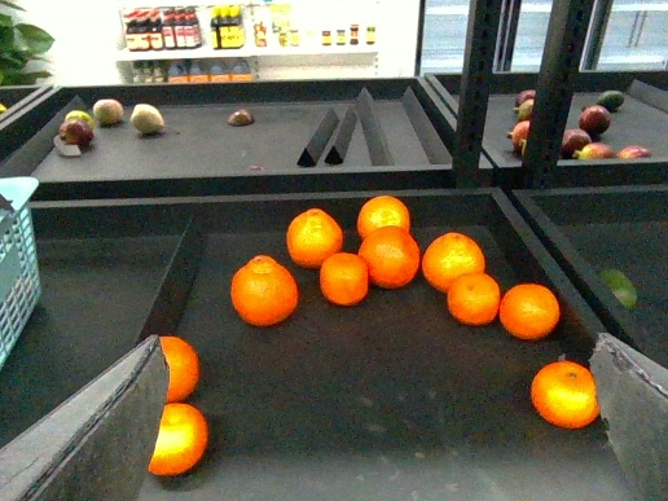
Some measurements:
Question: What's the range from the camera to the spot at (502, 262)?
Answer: 87.7 centimeters

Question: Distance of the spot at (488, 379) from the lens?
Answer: 66.1 centimeters

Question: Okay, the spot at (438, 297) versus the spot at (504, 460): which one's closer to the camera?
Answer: the spot at (504, 460)

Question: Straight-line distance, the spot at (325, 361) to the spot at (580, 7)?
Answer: 65.4 centimeters

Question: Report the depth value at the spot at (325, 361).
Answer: 69.2 centimeters

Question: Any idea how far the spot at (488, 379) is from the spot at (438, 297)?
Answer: 17.3 centimeters

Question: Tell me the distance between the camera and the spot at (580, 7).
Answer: 77.4 centimeters

